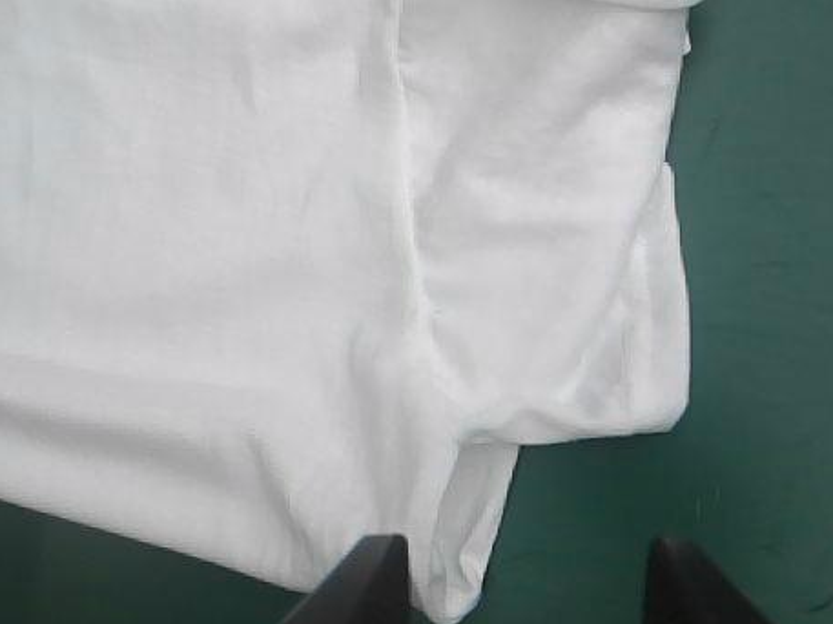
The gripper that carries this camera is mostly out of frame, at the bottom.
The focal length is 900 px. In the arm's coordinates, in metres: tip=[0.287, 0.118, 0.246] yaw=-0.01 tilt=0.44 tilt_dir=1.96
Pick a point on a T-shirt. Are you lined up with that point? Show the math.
T-shirt: pixel (301, 241)
Where the gripper would land: (607, 489)
Error right in the picture: about -0.099 m
Error up in the picture: about 0.076 m
Picture right, in the arm's axes = (cos(yaw), sin(yaw)) = (cos(-0.01), sin(-0.01)) = (1.000, -0.010)
Picture up, in the arm's axes = (-sin(yaw), cos(yaw)) = (0.010, 1.000)
Move = error right * picture right + error up * picture up = -0.099 * (1.000, -0.010) + 0.076 * (0.010, 1.000) = (-0.098, 0.077) m
Goal = tip + move = (0.287, 0.118) + (-0.098, 0.077) = (0.189, 0.195) m
Distance to move = sqrt((-0.098)^2 + 0.077^2) = 0.125 m
Lined up (within 0.02 m)? 0.125 >= 0.02, so no
